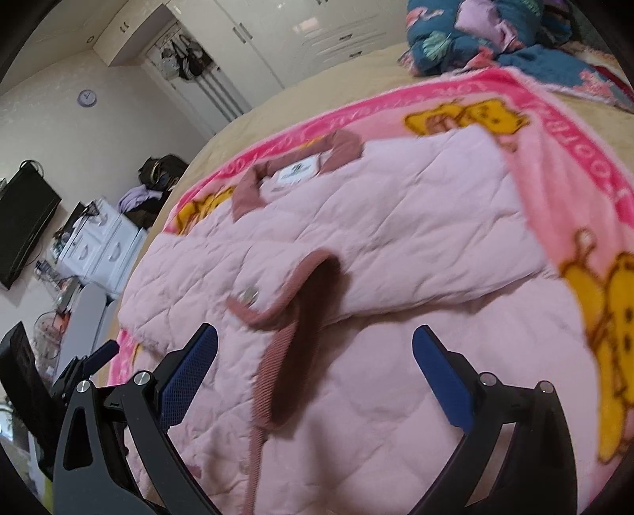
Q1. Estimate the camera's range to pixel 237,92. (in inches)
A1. 94.4

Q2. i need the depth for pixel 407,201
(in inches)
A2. 7.6

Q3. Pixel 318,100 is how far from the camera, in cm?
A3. 73.8

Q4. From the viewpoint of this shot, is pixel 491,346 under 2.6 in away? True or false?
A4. False

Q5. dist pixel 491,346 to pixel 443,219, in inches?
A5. 4.0

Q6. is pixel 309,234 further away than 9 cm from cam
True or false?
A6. True

